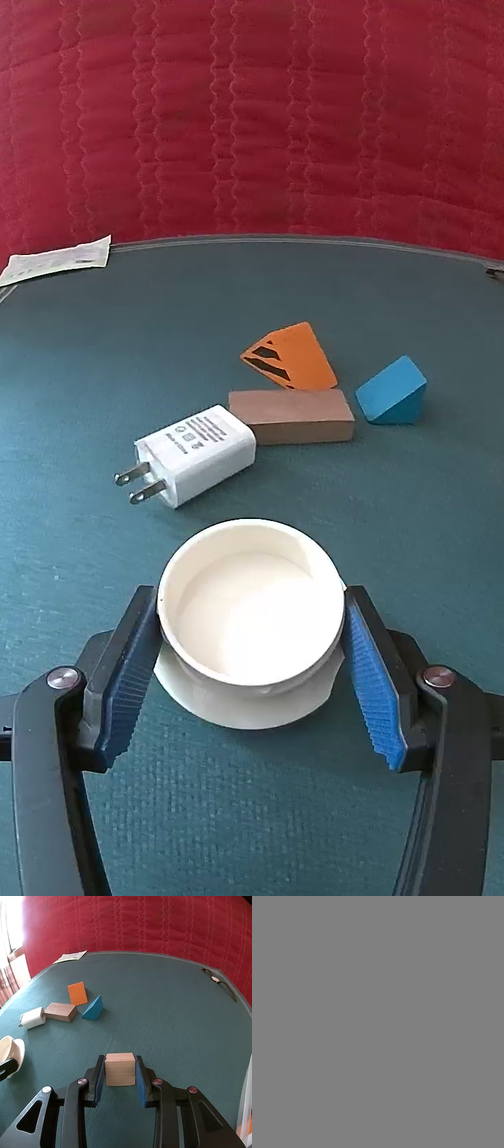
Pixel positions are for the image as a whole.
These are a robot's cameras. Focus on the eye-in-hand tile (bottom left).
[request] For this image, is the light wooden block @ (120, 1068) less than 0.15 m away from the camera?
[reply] yes
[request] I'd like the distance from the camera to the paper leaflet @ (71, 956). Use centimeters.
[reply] Its depth is about 44.2 cm.
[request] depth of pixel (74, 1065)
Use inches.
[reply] The camera is 4.9 in from pixel (74, 1065).
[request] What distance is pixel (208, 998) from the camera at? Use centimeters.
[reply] About 22.0 cm from the camera.
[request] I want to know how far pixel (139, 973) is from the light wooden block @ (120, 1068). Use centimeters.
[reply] 24.7 cm
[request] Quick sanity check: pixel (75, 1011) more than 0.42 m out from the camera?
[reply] no
